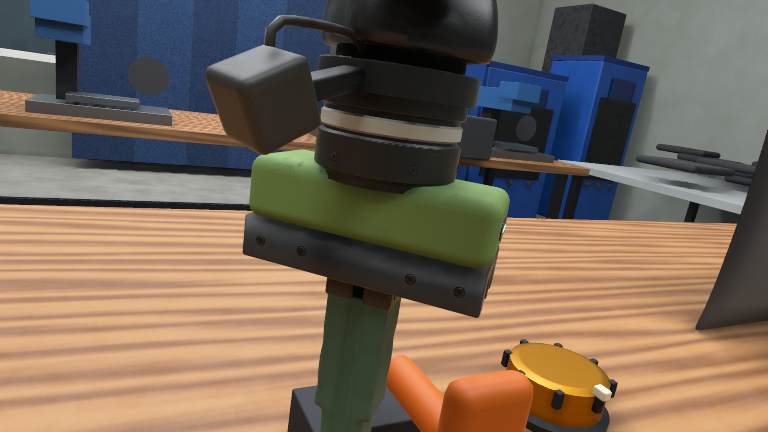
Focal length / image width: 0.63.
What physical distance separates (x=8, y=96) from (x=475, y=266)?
9.822 ft

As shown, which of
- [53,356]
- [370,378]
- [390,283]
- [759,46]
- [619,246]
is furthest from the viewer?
[759,46]

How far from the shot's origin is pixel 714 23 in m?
4.78

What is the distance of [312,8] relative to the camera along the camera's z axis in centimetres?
497.6

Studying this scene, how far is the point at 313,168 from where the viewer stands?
210mm

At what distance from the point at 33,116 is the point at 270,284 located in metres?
1.78

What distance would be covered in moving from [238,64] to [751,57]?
18.624 ft

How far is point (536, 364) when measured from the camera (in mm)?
501

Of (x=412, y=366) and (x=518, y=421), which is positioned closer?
(x=518, y=421)

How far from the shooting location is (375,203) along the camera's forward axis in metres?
0.20

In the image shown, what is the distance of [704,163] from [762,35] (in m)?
1.88

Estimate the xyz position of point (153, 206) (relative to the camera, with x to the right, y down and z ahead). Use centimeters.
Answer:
(-141.0, -5.8, 301.9)

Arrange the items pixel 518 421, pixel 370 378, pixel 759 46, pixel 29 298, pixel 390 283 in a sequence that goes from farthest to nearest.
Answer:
pixel 759 46, pixel 29 298, pixel 518 421, pixel 370 378, pixel 390 283

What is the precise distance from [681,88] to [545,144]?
1509mm

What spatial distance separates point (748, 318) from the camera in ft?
2.77

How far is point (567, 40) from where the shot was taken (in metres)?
5.46

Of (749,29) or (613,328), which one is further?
(749,29)

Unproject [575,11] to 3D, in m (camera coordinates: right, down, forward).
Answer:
(2.081, -2.223, 5.365)

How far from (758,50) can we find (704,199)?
265.1 cm

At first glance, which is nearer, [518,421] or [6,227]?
[518,421]

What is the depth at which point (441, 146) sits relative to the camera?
19.9cm

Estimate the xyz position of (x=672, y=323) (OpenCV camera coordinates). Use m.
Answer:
(0.468, 0.175, 0.802)

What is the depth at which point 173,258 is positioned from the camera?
753mm
